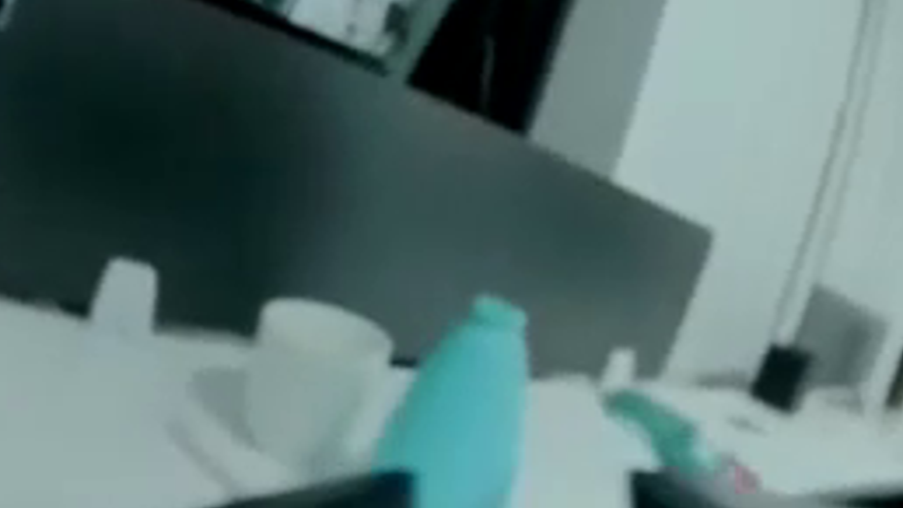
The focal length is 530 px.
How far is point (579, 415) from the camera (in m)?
0.537
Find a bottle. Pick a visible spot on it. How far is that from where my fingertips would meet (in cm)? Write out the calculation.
Where the fingertips would meet: pixel (553, 457), depth ~ 11.0 cm
Bottle: pixel (460, 422), depth ~ 22.6 cm
Forward = object depth - fingertip depth = 22.6 - 11.0 = 11.6 cm
Right of the fingertips ~ -3.3 cm
Down from the fingertips ~ 4.0 cm
Distance = sqrt(forward**2 + right**2 + down**2) = sqrt(11.6**2 + (-3.3)**2 + 4.0**2) = 12.7 cm
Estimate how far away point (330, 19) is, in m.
1.047
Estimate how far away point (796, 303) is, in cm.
156.2
